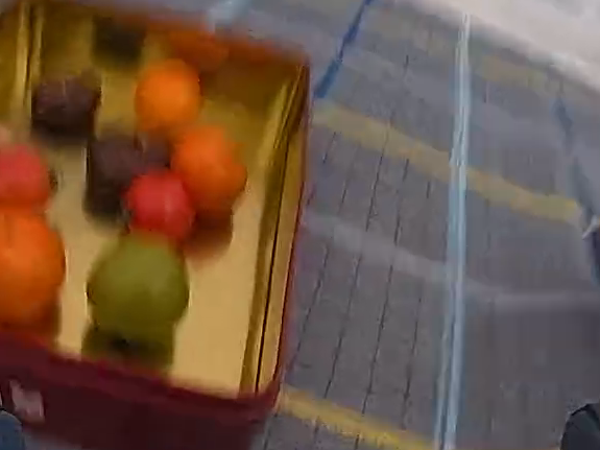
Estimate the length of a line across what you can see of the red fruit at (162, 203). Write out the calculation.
Actual span ≈ 3.0 cm
Edge pixels: (126, 193), (194, 213)
Span in the image = √((194 − 126)² + (213 − 193)²) = 71 px
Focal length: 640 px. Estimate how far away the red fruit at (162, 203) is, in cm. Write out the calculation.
Depth = focal length × actual span ÷ span in the image = 640 × 3.0 ÷ 71 = 27.0 cm
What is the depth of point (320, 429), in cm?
23.4
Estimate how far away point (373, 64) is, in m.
0.50
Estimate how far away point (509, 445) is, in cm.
24.9
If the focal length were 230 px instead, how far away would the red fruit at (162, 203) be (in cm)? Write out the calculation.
Depth = focal length × actual span ÷ span in the image = 230 × 3.0 ÷ 71 = 9.7 cm
